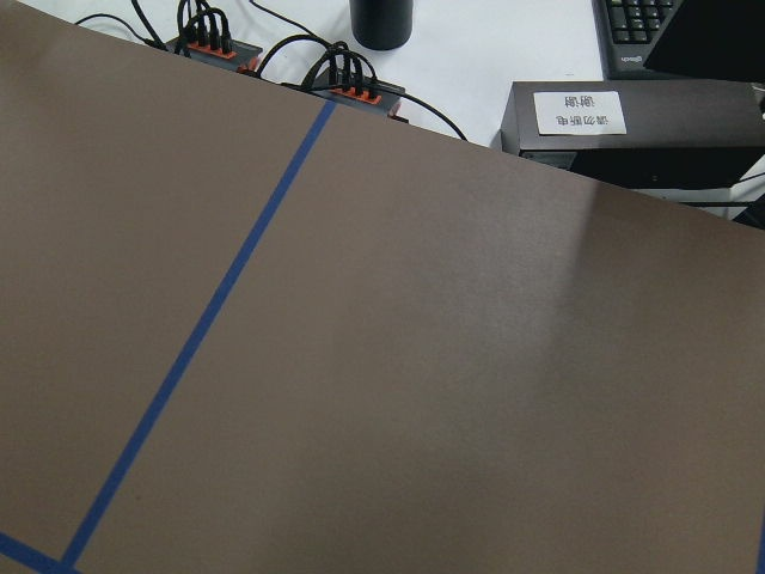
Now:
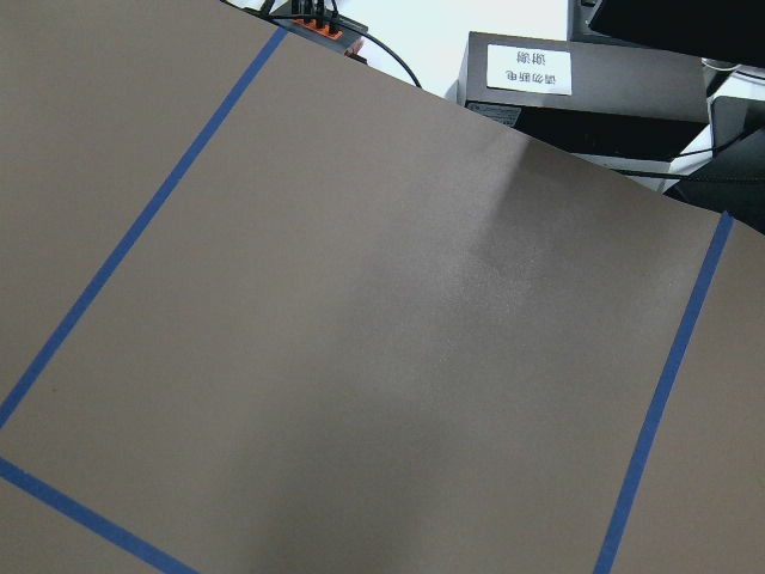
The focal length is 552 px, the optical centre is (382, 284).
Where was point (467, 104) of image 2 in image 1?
[522, 153]
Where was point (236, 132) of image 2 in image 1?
[296, 207]
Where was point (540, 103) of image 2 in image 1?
[596, 145]
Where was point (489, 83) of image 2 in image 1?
[541, 130]
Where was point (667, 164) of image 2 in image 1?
[727, 190]
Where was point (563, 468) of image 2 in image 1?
[695, 534]
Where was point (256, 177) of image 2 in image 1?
[323, 251]
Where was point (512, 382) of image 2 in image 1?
[623, 442]
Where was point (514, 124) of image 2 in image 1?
[570, 169]
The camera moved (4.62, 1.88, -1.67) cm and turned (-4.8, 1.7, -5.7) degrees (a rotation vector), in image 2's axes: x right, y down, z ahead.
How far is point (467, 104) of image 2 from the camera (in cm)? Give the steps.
Same point in image 1: (522, 153)
Lens distortion: small
Without the rotation = (522, 153) rotated by (4.8, -1.7, 5.7) degrees = (522, 118)
Disparity in x = 522 − 467 = 55 px
Pixels from centre = 522 − 382 = 140 px
Depth = (focal length × move right − pixels from centre × move ahead) ÷ disparity = (552 × 4.62 − 140 × (-1.67)) ÷ 55 = (2550.24 − (-233.8)) ÷ 55 = 2784.04 ÷ 55 = 50.6 cm
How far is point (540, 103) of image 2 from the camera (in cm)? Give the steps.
Same point in image 1: (596, 145)
Lens distortion: small
Without the rotation = (596, 145) rotated by (4.8, -1.7, 5.7) degrees = (597, 118)
Disparity in x = 597 − 540 = 57 px
Pixels from centre = 597 − 382 = 215 px
Depth = (focal length × move right − pixels from centre × move ahead) ÷ disparity = (552 × 4.62 − 215 × (-1.67)) ÷ 57 = (2550.24 − (-359.05)) ÷ 57 = 2909.29 ÷ 57 = 51.0 cm
